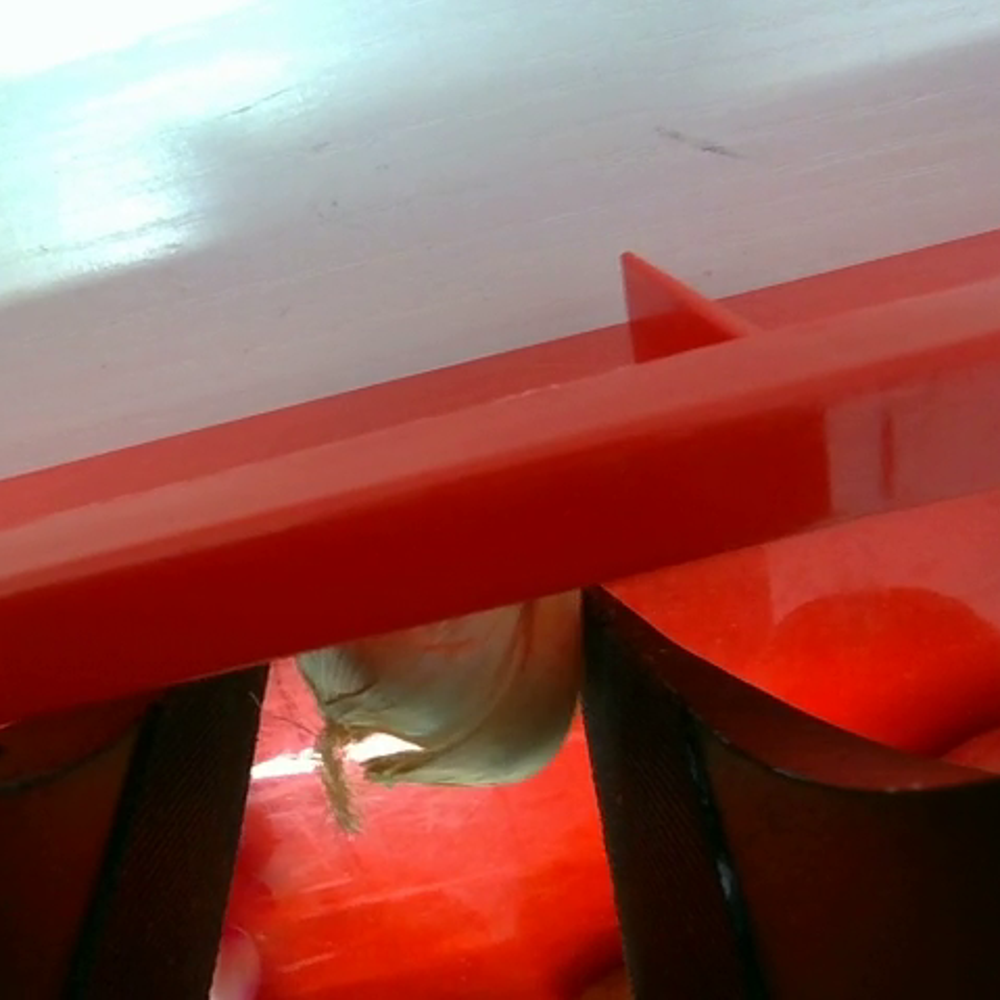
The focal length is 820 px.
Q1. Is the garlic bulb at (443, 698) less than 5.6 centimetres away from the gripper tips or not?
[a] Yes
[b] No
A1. [a] Yes

